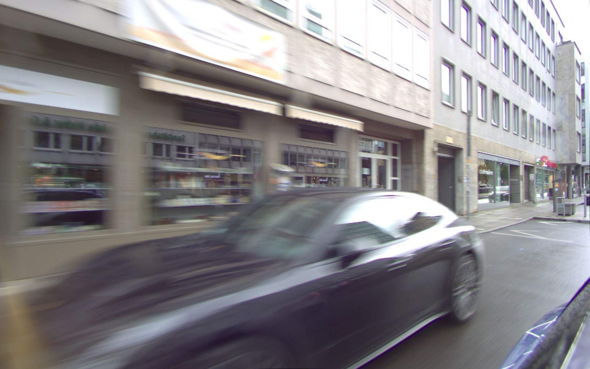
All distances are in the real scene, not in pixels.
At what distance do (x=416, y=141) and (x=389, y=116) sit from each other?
8.83 feet

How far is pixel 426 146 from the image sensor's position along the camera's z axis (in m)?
11.8

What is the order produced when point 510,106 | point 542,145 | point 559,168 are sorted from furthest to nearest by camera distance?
point 559,168
point 542,145
point 510,106

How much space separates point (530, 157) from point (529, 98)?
4065 millimetres

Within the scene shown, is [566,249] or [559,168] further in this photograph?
[559,168]

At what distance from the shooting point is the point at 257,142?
7.58 metres

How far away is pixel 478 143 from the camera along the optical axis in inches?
601

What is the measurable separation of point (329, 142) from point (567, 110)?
107 ft

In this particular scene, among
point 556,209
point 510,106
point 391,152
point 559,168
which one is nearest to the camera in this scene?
point 391,152

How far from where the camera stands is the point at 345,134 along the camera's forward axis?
9187 mm

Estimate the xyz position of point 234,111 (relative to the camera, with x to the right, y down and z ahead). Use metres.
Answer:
(-1.28, -1.52, 6.88)

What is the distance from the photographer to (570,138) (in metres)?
28.6

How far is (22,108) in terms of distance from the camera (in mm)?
4429

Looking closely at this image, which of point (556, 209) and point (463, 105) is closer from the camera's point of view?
point (463, 105)

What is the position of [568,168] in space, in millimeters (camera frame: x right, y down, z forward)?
(28981, -1195, 31808)

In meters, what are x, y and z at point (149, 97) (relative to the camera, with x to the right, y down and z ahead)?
(-2.60, -1.46, 5.58)

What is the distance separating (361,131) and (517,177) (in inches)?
647

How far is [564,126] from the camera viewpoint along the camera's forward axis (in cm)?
2893

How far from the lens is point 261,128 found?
7.17 m

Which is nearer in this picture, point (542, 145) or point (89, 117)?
point (89, 117)

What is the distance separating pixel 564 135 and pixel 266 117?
113 ft

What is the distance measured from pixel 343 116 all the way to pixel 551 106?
28262 mm

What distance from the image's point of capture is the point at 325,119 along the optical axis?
803 centimetres
